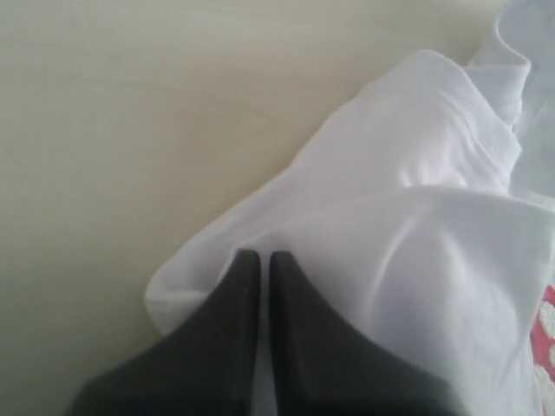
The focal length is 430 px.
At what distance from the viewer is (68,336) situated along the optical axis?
0.11m

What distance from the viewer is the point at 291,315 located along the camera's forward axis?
8.2 centimetres

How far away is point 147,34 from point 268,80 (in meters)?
0.05

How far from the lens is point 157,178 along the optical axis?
13.3 cm

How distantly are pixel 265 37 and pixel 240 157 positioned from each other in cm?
5.5

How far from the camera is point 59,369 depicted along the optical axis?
0.11m

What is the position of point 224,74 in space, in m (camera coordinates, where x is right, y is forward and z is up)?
(-0.019, 0.157, 0.042)

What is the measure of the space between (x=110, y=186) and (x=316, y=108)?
0.09m

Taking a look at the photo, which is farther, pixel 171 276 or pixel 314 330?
pixel 171 276

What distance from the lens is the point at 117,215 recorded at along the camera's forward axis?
4.88 inches

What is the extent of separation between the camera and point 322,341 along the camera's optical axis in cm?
7.2

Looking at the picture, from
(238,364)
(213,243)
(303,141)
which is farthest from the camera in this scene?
(303,141)

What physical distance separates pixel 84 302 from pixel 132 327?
1.4cm

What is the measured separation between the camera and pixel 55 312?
0.360 ft

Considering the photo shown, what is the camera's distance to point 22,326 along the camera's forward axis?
106 millimetres

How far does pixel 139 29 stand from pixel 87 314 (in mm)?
91

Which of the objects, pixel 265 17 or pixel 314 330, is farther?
pixel 265 17

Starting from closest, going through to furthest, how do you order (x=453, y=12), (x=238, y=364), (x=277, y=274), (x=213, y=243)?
1. (x=238, y=364)
2. (x=277, y=274)
3. (x=213, y=243)
4. (x=453, y=12)

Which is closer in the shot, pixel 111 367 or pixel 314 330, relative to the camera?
pixel 314 330

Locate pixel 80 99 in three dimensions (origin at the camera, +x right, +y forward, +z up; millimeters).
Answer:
(-58, 127, 26)

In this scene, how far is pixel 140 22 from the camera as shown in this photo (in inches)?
5.67

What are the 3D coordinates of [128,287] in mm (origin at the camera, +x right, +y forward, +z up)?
(-41, 120, -28)
